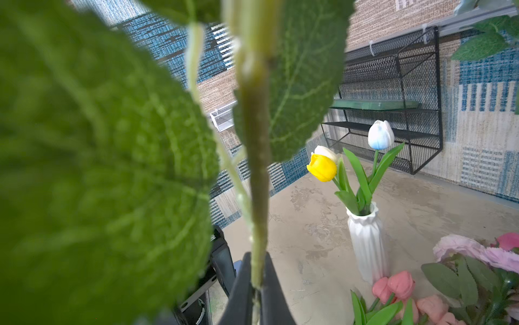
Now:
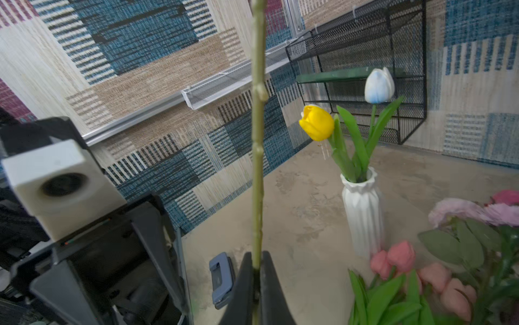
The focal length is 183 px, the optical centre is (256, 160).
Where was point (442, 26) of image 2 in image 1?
[457, 66]
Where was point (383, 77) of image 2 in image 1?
[383, 130]
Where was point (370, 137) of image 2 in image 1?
[372, 178]
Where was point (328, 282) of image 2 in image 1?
[332, 299]
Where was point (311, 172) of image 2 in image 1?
[325, 190]
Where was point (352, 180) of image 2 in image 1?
[355, 212]
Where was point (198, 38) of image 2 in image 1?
[226, 67]
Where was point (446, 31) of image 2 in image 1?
[461, 70]
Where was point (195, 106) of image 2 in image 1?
[221, 127]
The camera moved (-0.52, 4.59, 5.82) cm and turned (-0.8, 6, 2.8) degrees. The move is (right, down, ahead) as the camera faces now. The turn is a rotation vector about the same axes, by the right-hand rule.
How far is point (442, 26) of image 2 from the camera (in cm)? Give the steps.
Match in image 1: (457, 66)
Lens distortion: small, but non-square pixels can throw off triangulation
Estimated depth: about 40.2 cm
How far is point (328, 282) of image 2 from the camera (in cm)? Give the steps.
Match in image 1: (332, 299)
Lens distortion: small, but non-square pixels can throw off triangulation
Estimated depth: about 36.2 cm
